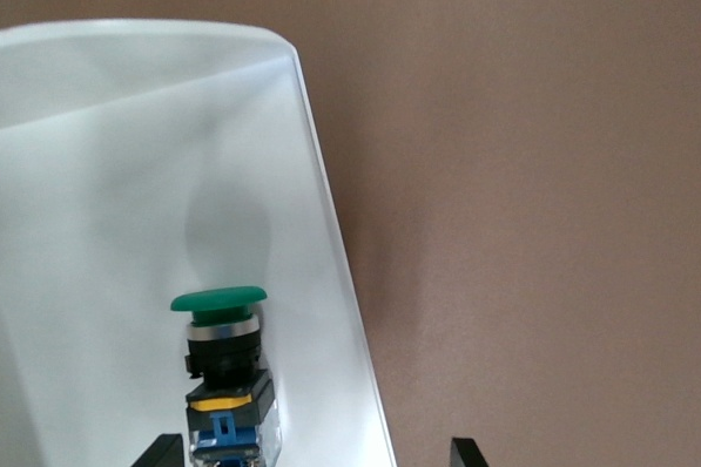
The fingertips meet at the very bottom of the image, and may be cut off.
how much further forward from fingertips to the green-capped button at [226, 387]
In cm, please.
2.0 cm
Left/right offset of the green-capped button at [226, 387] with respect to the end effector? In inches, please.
Left by 1.5 in
